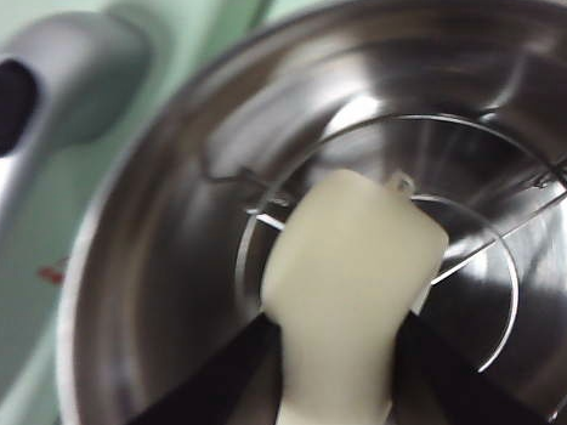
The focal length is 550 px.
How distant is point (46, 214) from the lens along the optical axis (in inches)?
6.30

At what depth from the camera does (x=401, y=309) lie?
0.359 feet

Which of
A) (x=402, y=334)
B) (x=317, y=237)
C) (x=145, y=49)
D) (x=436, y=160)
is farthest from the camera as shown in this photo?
(x=436, y=160)

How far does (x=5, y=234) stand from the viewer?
0.479ft

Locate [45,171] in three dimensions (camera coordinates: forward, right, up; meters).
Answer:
(0.142, -0.059, 0.010)

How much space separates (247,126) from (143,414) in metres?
0.11

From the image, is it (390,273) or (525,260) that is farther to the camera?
(525,260)

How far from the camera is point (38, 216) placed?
158 millimetres

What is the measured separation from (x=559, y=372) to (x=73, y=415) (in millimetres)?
168

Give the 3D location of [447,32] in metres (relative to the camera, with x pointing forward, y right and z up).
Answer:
(0.158, 0.049, 0.054)

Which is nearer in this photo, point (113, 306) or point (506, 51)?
point (113, 306)

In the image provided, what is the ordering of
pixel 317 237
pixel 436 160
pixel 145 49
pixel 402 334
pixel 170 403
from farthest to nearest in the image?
pixel 436 160 → pixel 145 49 → pixel 317 237 → pixel 402 334 → pixel 170 403

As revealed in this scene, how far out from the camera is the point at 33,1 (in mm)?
162

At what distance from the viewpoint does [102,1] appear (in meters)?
0.16

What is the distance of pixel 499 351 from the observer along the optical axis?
0.693 feet

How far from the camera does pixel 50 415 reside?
0.21 meters

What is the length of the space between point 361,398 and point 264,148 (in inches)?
3.81

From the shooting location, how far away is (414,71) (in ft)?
0.56

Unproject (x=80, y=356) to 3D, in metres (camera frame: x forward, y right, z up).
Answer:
(0.121, -0.042, -0.030)

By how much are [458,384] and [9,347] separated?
0.14 metres

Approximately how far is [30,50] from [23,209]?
0.04 metres

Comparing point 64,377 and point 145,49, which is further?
point 145,49

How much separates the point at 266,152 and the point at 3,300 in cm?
8.9
